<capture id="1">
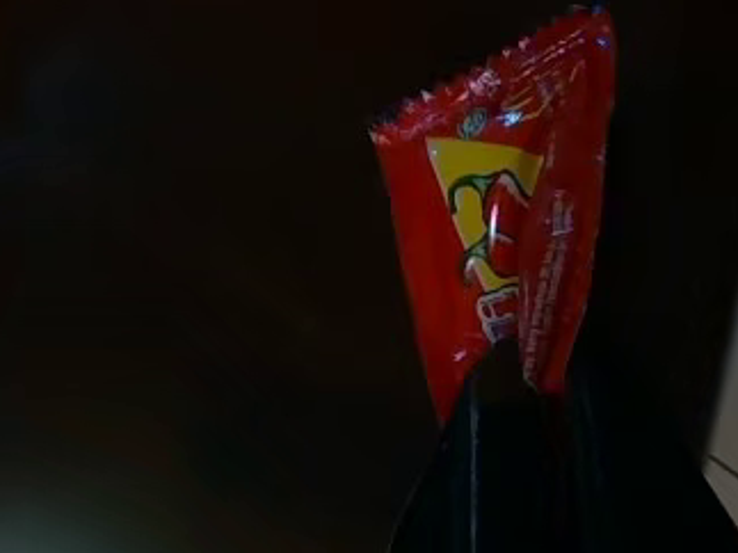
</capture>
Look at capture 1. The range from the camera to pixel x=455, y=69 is 13.6 cm.
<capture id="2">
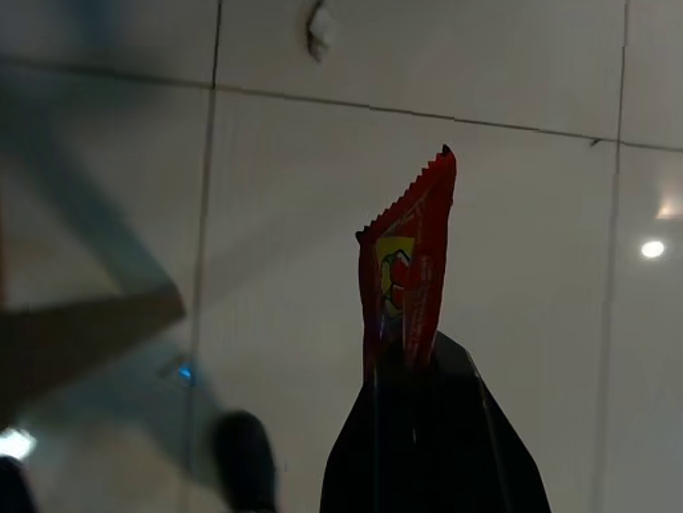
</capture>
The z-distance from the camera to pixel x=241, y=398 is 68.0 cm.
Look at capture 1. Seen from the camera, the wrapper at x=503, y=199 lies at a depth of 10.7 cm.
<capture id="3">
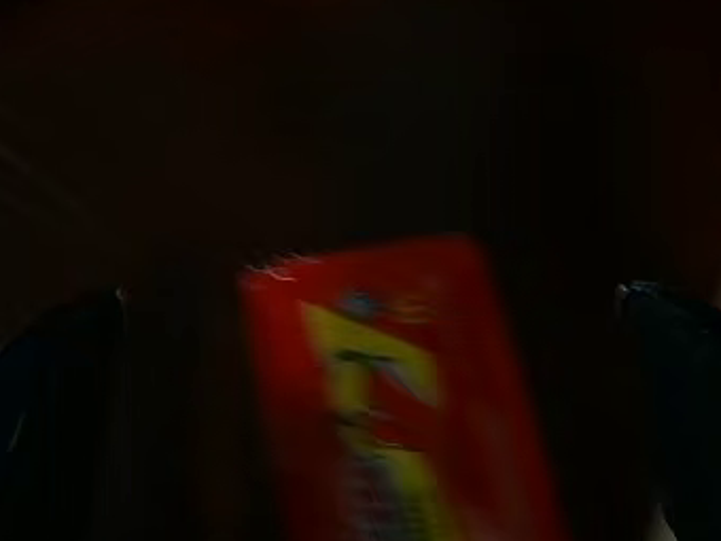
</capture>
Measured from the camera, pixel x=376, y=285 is 11.7 cm away.
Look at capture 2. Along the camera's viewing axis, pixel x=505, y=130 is 78.0 cm out.
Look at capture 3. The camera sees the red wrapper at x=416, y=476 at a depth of 10.8 cm.
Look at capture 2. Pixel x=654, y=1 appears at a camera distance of 83.2 cm.
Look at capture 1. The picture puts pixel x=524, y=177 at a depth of 10.8 cm.
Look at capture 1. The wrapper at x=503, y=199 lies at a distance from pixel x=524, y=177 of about 0.4 cm.
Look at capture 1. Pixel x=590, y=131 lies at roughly 11.0 cm from the camera.
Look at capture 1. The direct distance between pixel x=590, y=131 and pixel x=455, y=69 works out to 3.2 cm.
